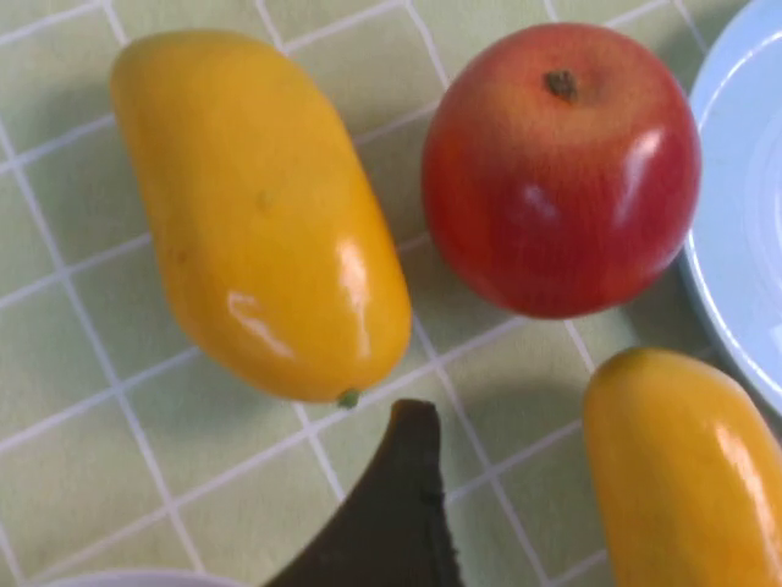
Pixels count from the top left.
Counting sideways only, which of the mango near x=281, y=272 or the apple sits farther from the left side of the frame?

the apple

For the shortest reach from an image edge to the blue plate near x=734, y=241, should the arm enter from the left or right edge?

right

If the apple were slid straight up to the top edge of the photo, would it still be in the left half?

no

